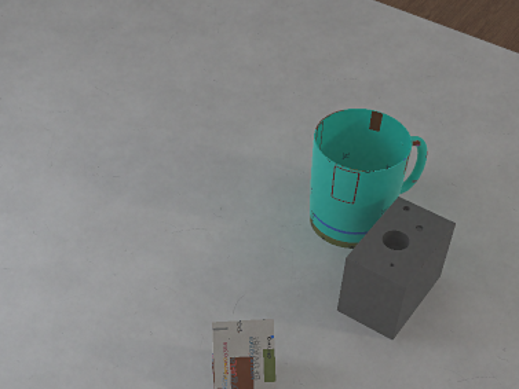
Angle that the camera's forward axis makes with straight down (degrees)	47
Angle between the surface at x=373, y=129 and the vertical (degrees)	2
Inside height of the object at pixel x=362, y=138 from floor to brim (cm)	10.6
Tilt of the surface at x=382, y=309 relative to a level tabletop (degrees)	90
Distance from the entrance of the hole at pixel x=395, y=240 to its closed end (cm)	2.0
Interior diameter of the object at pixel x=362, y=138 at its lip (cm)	9.1
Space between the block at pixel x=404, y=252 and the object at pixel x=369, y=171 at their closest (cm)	0.9
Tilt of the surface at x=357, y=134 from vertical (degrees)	2
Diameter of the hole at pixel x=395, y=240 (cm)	2.5
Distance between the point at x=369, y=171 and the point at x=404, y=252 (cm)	8.3
